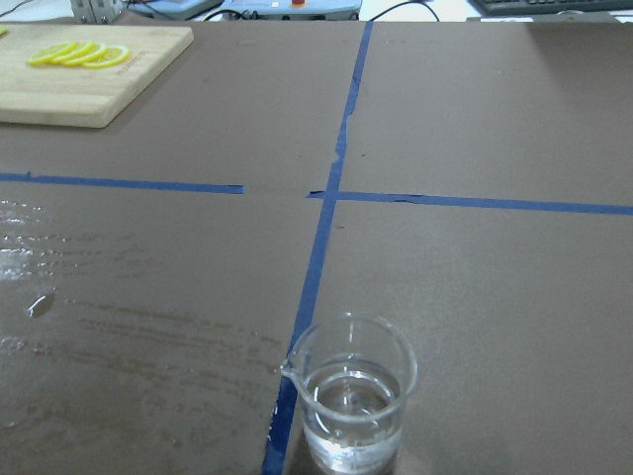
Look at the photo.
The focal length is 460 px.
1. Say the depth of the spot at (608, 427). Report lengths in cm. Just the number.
21.8
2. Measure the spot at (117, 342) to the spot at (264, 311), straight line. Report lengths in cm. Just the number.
8.7
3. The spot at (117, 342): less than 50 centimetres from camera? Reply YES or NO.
YES
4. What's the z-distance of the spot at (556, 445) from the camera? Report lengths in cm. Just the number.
21.3
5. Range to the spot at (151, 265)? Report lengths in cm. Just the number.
31.1
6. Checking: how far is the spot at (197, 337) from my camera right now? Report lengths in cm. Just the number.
26.6
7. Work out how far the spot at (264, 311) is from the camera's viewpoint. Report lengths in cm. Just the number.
27.8
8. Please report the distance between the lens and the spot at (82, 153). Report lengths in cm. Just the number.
42.2
